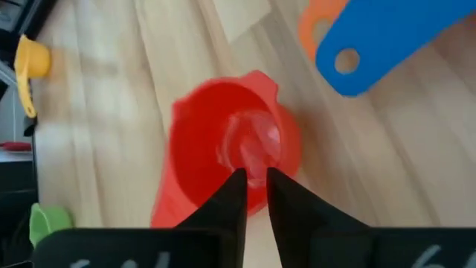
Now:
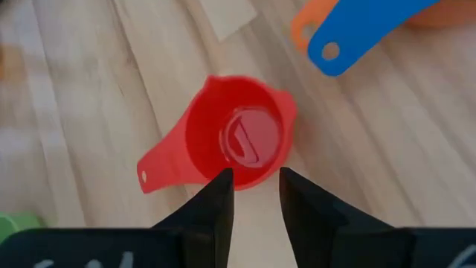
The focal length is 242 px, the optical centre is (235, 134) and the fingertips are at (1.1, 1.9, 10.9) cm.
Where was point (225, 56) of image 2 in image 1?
[233, 58]
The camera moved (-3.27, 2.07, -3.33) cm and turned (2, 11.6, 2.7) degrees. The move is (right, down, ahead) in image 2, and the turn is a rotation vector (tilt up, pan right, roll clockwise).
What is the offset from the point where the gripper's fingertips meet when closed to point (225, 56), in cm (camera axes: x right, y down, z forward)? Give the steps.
Same point in image 1: (233, 58)
Lens distortion: small
Without the rotation = (233, 58) rotated by (-2, -11.6, -2.7) degrees = (180, 67)
Shift in x = 180 − 225 = -45 px
Pixels from centre = 180 − 235 = -55 px
Depth = (focal length × move right − pixels from centre × move ahead) / shift = (242 × (-3.27) − (-55) × (-3.33)) / (-45) = (-791.34 − 183.15) / (-45) = -974.49 / (-45) = 21.7 cm
Right of the camera = (x − centre x) × depth / focal length = (225 − 235) × 21.7 / 242 = -0.9 cm
Down from the camera = (y − centre y) × depth / focal length = (56 − 134) × 21.7 / 242 = -7.0 cm
From the fingertips = (right, down, depth) − fingertips = (-0.9, -7.0, 21.7) − (1.1, 1.9, 10.9) = (-2.0, -8.9, 10.8) cm
Between the fingers? no
